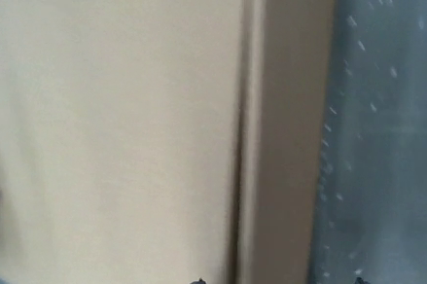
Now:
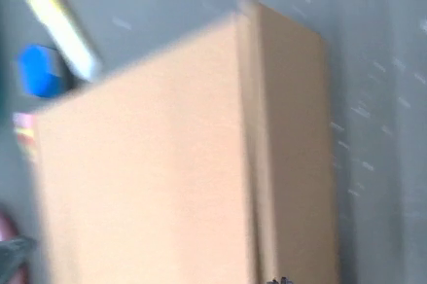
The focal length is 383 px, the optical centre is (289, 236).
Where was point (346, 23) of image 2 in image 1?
out of view
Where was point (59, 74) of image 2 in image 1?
out of view
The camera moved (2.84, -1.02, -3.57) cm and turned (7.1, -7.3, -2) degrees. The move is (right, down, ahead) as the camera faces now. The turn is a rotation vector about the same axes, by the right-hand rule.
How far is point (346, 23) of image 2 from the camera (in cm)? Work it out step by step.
Match in image 1: out of view, so can't triangulate
Depth by eye: about 20.1 cm
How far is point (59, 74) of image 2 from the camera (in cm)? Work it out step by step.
Match in image 1: out of view, so can't triangulate
Depth by eye: about 37.6 cm
